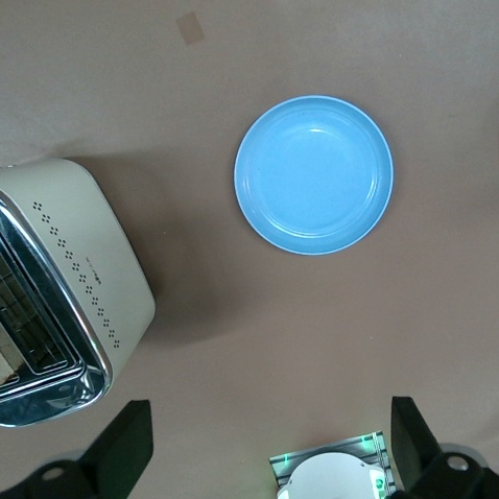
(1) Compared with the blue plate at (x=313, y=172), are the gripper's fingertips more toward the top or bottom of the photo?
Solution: bottom
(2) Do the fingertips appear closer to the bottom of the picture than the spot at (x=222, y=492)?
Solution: no
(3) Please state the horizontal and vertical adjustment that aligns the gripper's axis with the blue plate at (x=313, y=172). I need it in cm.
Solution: right 2.7 centimeters, then up 13.3 centimeters
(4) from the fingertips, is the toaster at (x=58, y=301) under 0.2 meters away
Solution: no
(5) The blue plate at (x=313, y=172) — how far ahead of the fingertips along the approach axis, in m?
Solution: 0.366 meters
